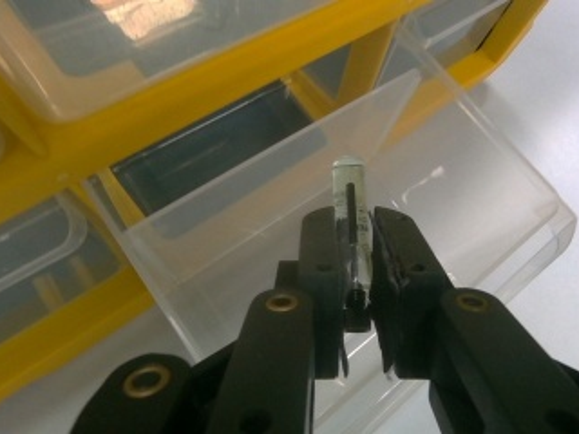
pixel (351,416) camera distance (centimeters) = 18.5
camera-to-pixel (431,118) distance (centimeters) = 25.4
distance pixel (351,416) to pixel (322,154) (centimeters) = 12.5
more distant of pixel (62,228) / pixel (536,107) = pixel (536,107)
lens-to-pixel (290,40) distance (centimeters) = 11.5
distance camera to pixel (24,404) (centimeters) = 17.9
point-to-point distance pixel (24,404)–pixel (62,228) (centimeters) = 12.0
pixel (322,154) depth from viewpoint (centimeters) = 15.4
